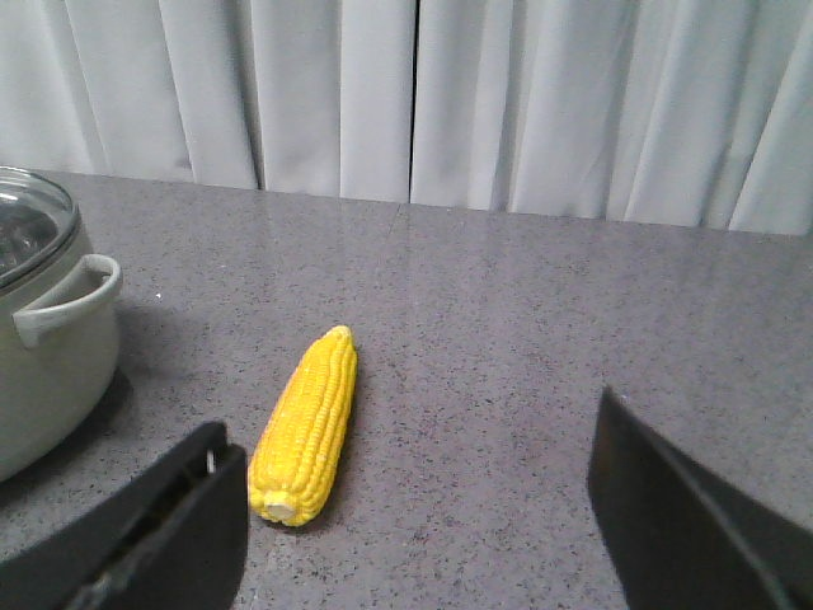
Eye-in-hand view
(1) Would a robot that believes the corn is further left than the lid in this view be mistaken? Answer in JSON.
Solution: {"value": "yes"}
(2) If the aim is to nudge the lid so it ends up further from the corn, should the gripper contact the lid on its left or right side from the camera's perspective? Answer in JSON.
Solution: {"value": "right"}
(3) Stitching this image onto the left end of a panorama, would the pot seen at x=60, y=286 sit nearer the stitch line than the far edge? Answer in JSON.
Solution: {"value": "no"}
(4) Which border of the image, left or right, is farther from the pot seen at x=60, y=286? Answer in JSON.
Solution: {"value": "right"}
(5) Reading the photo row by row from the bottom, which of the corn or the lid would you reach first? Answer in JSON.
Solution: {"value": "the corn"}
